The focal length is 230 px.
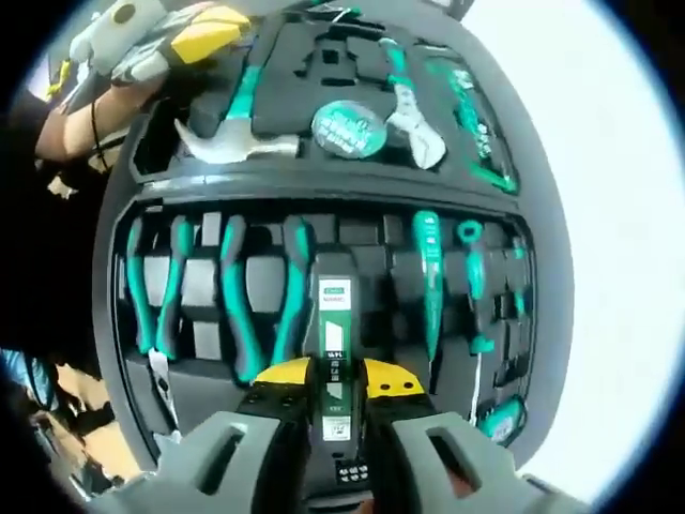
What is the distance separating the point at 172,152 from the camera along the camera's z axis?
122 mm

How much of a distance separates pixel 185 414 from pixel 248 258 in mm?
124

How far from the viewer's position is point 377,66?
162 millimetres

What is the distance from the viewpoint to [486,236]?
16.2 centimetres

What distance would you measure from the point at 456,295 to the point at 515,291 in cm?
8.0

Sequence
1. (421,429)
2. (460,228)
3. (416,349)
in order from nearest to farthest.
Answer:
1. (421,429)
2. (416,349)
3. (460,228)

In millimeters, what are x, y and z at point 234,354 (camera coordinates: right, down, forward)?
(-65, 60, 119)

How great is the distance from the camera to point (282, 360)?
120 mm

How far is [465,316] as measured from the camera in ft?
0.482

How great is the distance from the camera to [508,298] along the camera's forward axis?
0.523 feet

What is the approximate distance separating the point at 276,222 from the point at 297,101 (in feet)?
0.317

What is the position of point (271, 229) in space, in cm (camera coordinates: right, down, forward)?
(-4.3, -1.7, 13.6)

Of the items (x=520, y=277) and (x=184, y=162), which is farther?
(x=520, y=277)

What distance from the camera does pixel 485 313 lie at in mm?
151

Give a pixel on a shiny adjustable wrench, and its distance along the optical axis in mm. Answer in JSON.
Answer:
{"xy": [412, 112], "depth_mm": 160}

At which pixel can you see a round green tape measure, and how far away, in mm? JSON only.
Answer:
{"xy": [343, 126], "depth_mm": 143}

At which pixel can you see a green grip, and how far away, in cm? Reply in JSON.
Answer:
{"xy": [244, 93], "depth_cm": 13.6}

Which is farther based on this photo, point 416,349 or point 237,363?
point 416,349

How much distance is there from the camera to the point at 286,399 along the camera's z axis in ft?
0.230

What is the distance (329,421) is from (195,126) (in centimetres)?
22.5
